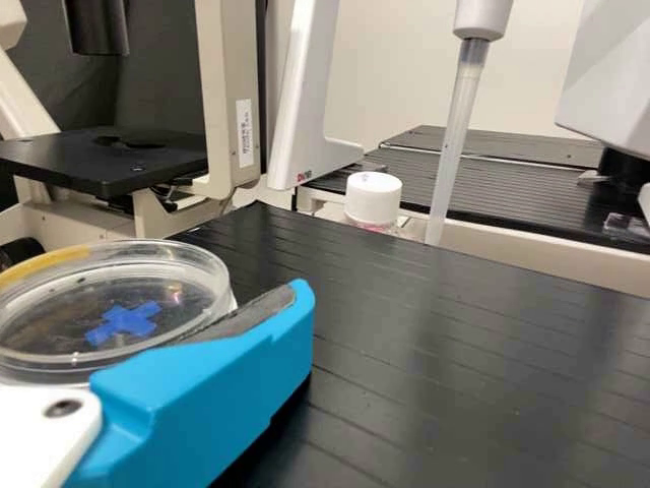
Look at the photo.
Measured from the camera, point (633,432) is 5.8 inches away.
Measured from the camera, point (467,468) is 5.2 inches away.
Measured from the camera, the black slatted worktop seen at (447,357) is 7.1 inches away.
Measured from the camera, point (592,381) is 6.7 inches away.
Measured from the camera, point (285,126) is 14.7 inches away.
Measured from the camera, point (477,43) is 11.4 inches away.
